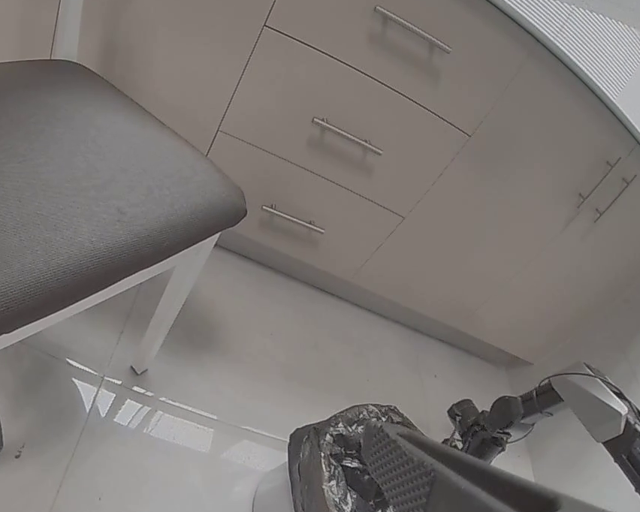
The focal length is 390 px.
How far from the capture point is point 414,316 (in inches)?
47.70

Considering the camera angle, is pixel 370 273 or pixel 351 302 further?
pixel 351 302

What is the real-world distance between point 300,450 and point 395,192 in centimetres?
55.1

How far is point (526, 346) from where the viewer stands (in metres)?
1.249

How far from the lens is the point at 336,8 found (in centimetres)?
60.5

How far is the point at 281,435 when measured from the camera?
2.467 ft

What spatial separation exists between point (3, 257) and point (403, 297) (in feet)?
3.233

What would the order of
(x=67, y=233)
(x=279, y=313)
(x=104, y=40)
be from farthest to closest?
1. (x=279, y=313)
2. (x=104, y=40)
3. (x=67, y=233)

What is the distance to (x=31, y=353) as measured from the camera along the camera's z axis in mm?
543

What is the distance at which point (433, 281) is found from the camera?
104.4cm

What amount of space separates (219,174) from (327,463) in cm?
38.4

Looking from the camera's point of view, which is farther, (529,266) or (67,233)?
(529,266)

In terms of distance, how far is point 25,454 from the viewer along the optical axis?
442 millimetres

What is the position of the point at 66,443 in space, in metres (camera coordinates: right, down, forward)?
(-0.377, 0.313, 0.495)

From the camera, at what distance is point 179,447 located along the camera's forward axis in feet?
2.007

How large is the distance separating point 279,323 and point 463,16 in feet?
2.448

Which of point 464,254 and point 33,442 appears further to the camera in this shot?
point 464,254

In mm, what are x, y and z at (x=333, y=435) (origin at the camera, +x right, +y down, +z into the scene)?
(29, 241, 522)

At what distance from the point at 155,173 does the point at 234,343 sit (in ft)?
1.816

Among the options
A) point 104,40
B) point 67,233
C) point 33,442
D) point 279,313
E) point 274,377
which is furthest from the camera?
point 279,313

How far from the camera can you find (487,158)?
81.3cm

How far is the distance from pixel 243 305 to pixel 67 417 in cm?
48.0

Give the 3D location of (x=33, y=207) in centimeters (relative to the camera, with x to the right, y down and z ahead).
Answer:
(-21.6, -3.7, 24.2)
